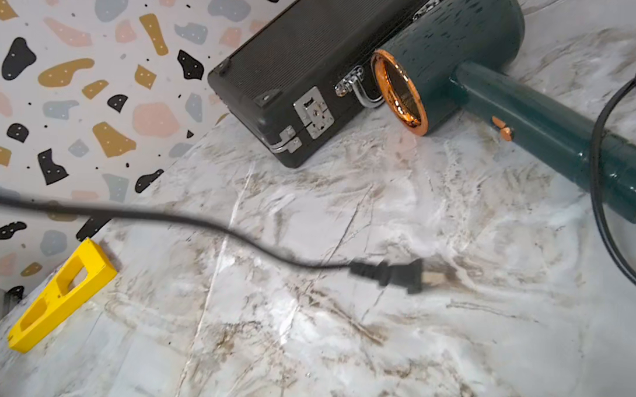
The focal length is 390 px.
Prompt: Find the distance between the point at [527, 80] and the camera. Answer in mm. Just the number.
Response: 323

Prompt: Need depth of the point at [174, 76] from the camera. Answer in mm. Just the number.
Response: 633

Prompt: The point at [362, 26] is how far from the camera in mm? Just the number.
Response: 396

Prompt: How far does the camera sit from the point at [153, 370] in mm? Just the number.
Response: 335

Prompt: Tell me how far into the scene the point at [575, 38] sits, measured from the camera. Answer in mm. Just the number.
Response: 325

Prompt: I want to know how far the point at [575, 38] is from the point at [362, 26]. Answer in mm. Just the number.
Response: 191

Prompt: Measure how far the point at [74, 24] and the point at [174, 76] are from each other. Answer in mm. Just the number.
Response: 123

